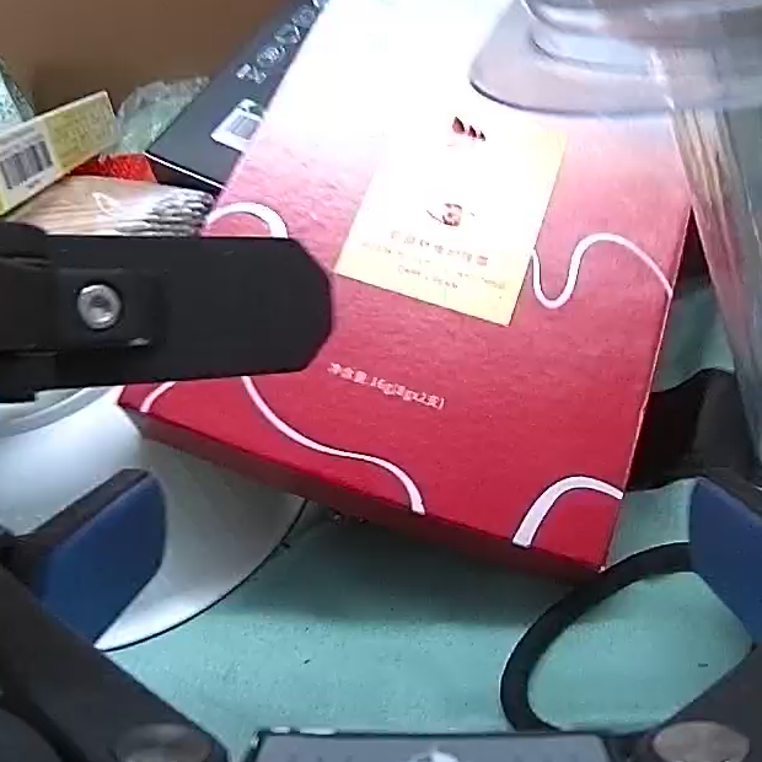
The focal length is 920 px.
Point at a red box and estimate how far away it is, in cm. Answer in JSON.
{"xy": [479, 419], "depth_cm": 17.5}
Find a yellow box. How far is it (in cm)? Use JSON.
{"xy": [15, 165], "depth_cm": 23.6}
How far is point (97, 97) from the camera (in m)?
0.32
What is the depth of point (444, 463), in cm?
17.0
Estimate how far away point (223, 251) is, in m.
0.11
